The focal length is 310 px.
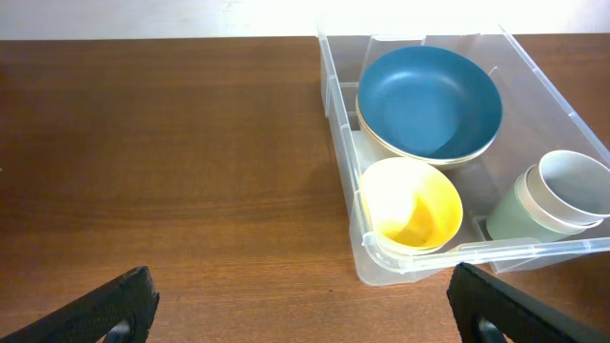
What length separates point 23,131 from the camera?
0.48 m

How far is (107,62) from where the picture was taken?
58.0 centimetres

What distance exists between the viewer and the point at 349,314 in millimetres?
350

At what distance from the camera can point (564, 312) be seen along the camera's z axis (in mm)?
362

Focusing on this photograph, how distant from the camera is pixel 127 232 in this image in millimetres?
394

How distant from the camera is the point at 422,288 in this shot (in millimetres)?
370

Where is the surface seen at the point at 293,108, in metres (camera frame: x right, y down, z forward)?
(-0.022, -0.110, 0.532)

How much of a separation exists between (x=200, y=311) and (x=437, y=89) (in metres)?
0.47

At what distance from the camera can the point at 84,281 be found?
0.36m

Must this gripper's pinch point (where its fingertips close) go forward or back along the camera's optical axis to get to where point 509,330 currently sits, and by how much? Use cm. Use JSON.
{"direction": "back", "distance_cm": 2.5}

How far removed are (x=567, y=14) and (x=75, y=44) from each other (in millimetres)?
1028

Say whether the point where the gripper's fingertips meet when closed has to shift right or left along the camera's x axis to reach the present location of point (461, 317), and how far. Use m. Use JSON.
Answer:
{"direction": "right", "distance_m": 0.046}

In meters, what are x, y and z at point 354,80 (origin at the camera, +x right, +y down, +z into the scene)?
(0.087, -0.167, 0.560)

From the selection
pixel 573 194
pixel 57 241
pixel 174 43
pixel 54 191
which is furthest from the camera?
pixel 174 43

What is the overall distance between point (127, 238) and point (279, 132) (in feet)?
0.85

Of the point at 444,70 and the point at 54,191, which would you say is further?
the point at 444,70

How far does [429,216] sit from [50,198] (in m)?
0.50

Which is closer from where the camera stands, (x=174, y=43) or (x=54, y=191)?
(x=54, y=191)

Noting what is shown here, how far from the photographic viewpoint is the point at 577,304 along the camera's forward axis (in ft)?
1.20

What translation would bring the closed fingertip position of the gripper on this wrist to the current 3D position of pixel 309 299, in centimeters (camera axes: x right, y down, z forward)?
(0.5, 11.4, 26.3)

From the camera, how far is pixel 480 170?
0.47m

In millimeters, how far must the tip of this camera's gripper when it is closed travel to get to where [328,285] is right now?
292

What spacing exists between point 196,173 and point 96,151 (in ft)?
0.53

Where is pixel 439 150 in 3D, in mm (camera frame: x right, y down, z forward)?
(198, -33, 457)

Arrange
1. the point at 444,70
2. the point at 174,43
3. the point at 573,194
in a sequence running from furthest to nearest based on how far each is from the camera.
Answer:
the point at 174,43
the point at 444,70
the point at 573,194

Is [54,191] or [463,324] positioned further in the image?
[54,191]

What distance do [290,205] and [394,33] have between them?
319 millimetres
